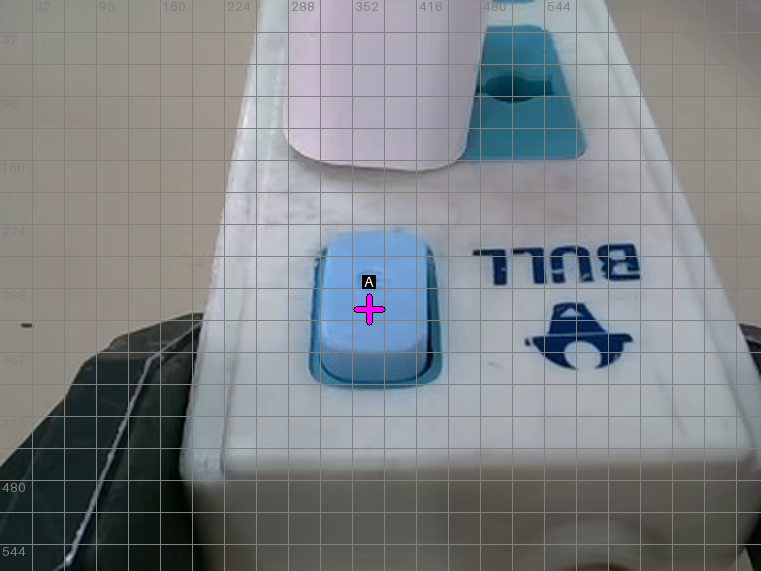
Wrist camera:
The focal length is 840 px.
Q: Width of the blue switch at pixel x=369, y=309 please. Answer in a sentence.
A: Edge to edge, the blue switch at pixel x=369, y=309 spans 1.1 centimetres.
